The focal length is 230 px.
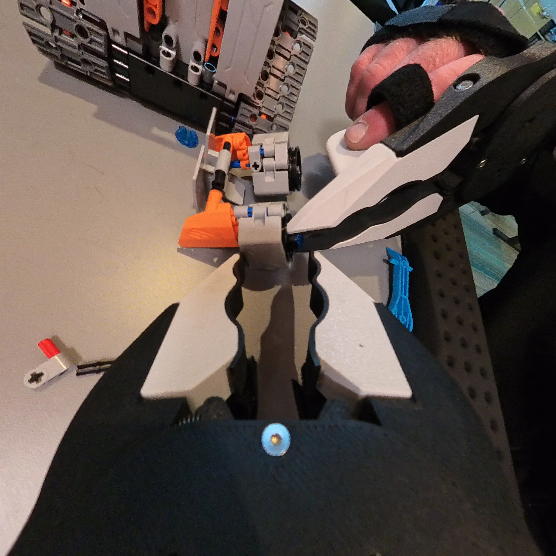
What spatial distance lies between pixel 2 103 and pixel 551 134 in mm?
311

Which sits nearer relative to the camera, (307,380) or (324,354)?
(324,354)

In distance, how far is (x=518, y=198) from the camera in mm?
299

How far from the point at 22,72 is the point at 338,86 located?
316mm

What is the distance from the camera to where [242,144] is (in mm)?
154

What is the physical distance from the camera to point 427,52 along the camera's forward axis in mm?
126

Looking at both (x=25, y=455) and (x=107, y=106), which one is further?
(x=107, y=106)

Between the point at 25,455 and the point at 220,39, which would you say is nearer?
the point at 25,455

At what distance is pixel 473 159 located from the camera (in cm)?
13.0

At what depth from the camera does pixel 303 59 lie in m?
0.159

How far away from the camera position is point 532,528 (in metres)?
0.222

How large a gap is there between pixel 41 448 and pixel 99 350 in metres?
0.041

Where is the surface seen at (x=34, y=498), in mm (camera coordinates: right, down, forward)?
(-97, 87, 92)

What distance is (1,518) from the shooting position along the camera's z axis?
8.7cm

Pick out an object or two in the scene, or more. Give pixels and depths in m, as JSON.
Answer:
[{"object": "translucent blue round stud", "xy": [186, 137], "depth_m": 0.174}, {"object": "pale tabletop", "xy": [75, 225], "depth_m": 0.128}]

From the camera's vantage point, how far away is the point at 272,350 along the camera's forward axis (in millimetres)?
156

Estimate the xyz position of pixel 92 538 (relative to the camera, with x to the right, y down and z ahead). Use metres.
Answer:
(-0.030, 0.042, 0.038)

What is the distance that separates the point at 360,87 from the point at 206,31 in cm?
10.2
